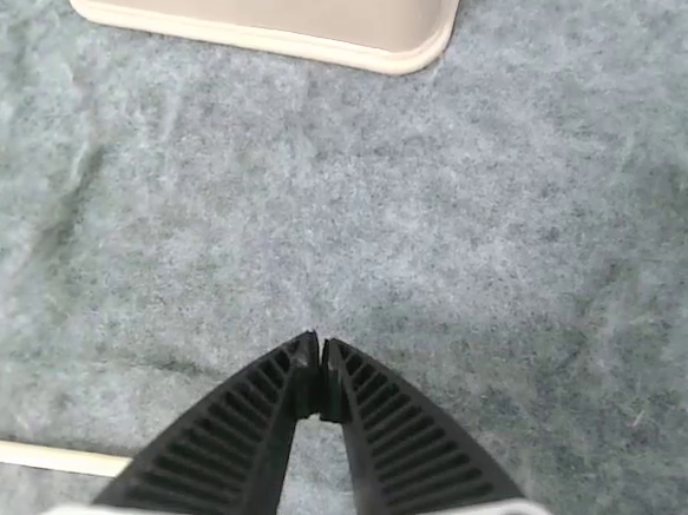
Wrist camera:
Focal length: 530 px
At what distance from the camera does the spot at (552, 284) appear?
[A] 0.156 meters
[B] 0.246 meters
[A]
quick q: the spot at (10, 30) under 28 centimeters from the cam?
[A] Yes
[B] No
[A]
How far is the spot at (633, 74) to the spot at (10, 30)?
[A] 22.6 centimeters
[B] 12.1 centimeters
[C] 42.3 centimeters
[A]
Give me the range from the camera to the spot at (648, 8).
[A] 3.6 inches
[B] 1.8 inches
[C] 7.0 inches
[C]
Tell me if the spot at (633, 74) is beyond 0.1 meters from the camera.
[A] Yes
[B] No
[A]
